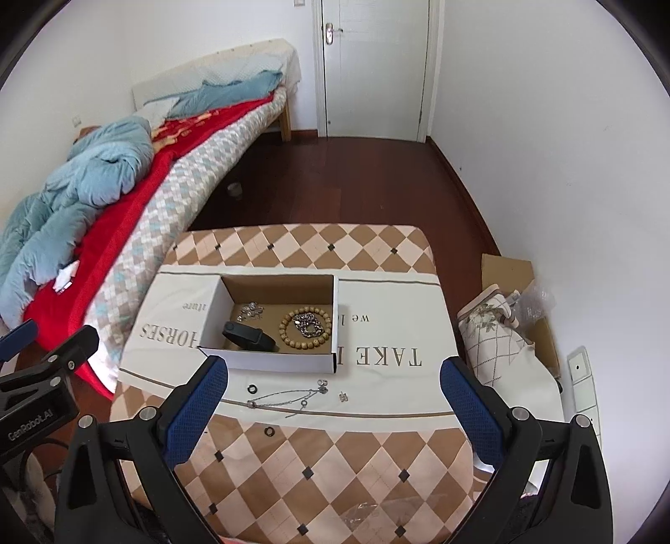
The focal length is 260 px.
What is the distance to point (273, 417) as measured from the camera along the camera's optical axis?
0.307 metres

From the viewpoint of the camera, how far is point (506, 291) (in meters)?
0.708

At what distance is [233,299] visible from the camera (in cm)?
41.3

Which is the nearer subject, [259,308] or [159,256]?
[259,308]

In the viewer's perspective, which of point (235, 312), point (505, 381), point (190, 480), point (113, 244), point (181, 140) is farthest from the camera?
point (181, 140)

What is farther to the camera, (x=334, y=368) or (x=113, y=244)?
(x=113, y=244)

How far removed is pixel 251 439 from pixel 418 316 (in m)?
0.311

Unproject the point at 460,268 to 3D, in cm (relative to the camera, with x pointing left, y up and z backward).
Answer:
(-57.7, 7.5, -106.9)

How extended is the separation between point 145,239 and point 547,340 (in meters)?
1.214

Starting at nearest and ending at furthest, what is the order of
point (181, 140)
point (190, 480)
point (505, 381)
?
point (190, 480)
point (505, 381)
point (181, 140)

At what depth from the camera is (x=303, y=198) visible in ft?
4.579

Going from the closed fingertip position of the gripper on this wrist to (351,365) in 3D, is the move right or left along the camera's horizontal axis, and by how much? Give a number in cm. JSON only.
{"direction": "right", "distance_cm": 2.6}

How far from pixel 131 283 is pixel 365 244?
537 mm

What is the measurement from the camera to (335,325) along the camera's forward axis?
0.312 meters

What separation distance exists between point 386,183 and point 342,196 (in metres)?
0.314

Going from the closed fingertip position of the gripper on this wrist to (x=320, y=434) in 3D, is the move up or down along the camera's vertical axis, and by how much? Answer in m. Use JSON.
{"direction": "down", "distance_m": 0.156}

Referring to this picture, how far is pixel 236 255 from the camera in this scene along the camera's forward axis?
49.3cm

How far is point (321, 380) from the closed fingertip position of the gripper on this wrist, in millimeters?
232

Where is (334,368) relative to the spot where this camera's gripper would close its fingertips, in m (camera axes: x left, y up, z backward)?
(-0.002, -0.074, -0.200)

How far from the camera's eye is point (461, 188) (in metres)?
1.375

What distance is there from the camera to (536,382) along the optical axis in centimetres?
51.7

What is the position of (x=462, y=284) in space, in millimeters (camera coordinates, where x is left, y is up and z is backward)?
(-560, 1, -1016)

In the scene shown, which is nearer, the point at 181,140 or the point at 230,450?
the point at 230,450

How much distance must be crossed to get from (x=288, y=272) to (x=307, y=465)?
1.051 feet

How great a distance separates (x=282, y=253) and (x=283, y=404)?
28.2cm

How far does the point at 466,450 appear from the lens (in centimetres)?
26.3

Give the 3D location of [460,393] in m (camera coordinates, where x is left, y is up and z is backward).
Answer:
(-0.050, -0.042, -0.085)
